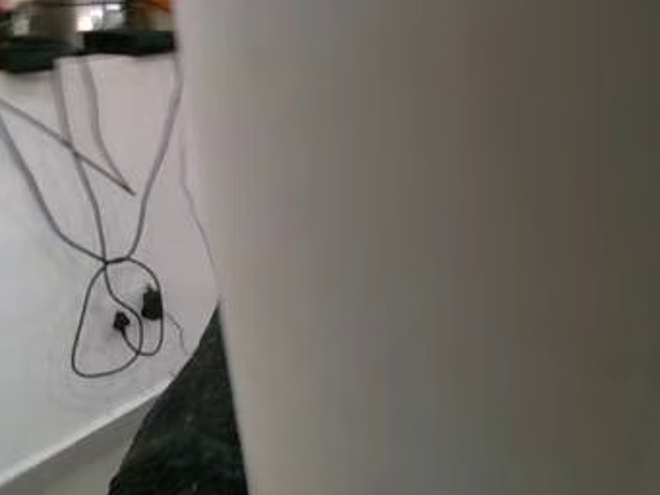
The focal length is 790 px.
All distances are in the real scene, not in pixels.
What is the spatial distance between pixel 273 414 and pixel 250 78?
29 millimetres

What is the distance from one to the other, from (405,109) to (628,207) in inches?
0.62

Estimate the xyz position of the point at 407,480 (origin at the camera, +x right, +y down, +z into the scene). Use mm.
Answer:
(6, 18, 62)

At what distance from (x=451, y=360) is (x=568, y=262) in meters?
0.011

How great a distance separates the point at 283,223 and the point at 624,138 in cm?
2.6

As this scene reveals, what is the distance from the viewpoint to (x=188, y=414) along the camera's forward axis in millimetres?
76

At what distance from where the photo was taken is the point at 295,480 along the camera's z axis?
0.069m

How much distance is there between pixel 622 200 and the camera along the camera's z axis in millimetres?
48

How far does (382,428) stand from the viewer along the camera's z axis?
0.061 metres

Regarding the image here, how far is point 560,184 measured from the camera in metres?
0.049

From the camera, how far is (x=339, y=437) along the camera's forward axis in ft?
0.209

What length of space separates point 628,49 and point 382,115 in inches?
0.65

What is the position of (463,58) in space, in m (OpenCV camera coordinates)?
(0.009, -0.012, 0.049)

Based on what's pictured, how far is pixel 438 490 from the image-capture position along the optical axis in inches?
2.42

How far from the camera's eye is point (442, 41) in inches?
1.92

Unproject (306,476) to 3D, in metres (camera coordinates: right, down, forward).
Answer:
(-0.002, 0.019, 0.068)

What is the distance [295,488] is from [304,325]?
0.016m

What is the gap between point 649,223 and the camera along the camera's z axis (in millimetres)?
48
